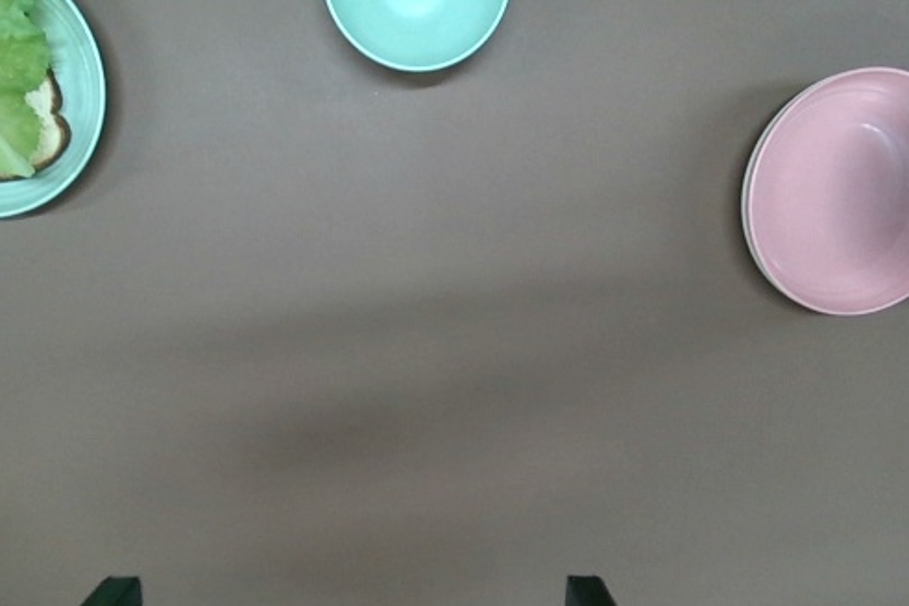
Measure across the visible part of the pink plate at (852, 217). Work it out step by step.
Real size ≈ 19.7 cm
Opposite edges: (848, 73), (856, 313)
Size in the image = √((856 - 848)² + (313 - 73)²) = 240 px
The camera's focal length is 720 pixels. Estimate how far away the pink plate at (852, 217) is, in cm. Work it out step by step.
Depth = focal length · real size / size in the image = 720 · 19.7 / 240 = 59.1 cm
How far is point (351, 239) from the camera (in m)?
0.59
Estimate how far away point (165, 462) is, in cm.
62.1
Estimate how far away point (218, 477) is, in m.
0.63
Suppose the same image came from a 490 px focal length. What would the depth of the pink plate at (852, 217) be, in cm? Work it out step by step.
Depth = focal length · real size / size in the image = 490 · 19.7 / 240 = 40.2 cm
